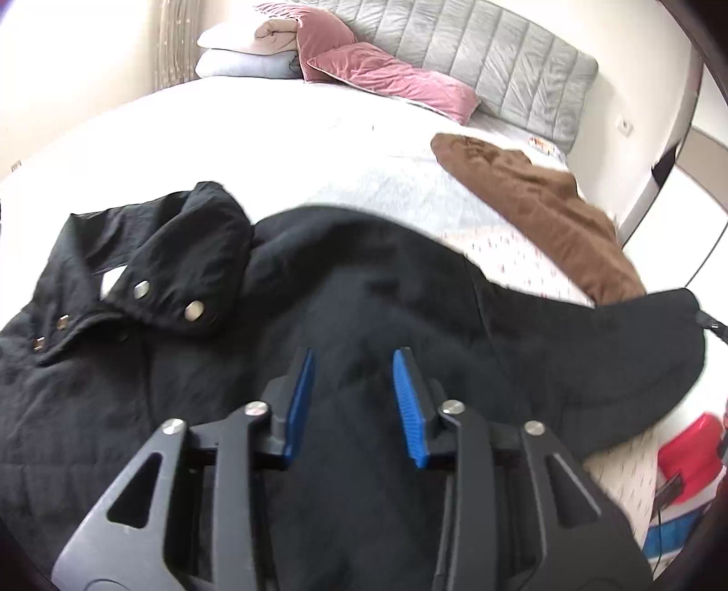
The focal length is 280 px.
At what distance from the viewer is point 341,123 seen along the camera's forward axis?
575 mm

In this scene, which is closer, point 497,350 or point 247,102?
point 497,350

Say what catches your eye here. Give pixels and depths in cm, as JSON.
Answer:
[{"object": "bed", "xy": [273, 137], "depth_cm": 46.6}]

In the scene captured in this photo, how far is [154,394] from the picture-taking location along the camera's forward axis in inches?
5.42

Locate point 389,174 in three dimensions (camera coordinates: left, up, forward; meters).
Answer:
(-0.056, 0.180, 0.422)

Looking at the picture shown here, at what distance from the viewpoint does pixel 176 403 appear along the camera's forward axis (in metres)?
0.139

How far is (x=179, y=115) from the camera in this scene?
0.540 metres

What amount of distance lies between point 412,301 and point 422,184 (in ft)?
0.956

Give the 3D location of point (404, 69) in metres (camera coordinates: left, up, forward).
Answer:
(-0.204, 0.888, 0.882)

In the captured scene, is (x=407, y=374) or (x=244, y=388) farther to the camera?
(x=244, y=388)

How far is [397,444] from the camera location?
0.142 m

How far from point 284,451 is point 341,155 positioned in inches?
18.34

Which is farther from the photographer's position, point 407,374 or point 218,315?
point 218,315

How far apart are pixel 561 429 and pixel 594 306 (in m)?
0.272

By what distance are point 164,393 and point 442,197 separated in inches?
16.52

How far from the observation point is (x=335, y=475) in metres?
0.130

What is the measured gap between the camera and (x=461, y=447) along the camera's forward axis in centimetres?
6.1

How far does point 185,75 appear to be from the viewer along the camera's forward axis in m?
1.363
